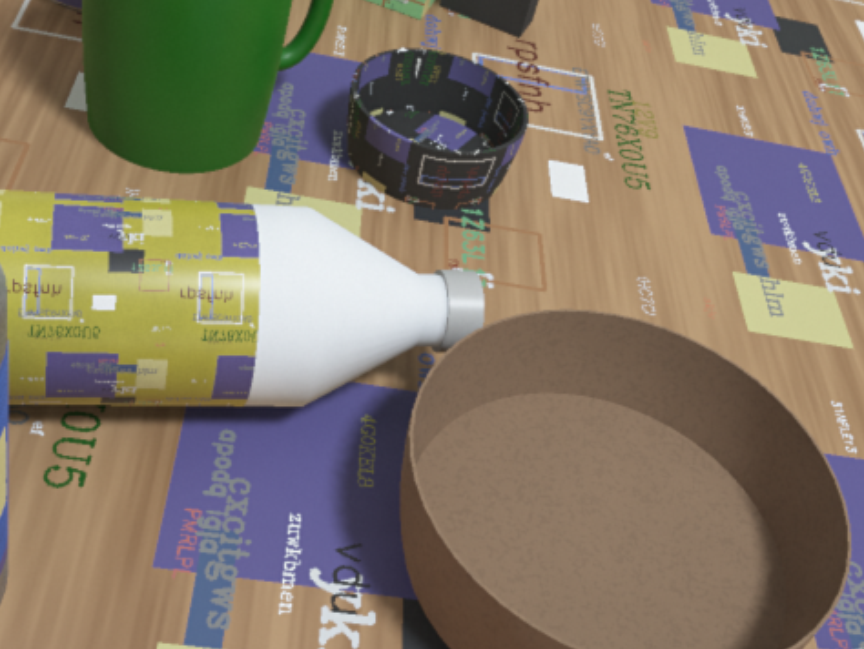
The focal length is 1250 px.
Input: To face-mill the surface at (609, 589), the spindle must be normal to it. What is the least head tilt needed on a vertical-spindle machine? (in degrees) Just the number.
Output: 0
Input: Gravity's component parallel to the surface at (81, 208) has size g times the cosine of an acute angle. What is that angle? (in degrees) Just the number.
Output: 78
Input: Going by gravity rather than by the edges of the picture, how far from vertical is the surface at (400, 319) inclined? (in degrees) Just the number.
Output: 28
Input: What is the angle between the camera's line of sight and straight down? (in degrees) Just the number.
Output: 48
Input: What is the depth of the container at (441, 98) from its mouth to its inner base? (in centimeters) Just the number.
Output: 3.2
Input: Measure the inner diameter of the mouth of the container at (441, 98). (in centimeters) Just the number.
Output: 7.7
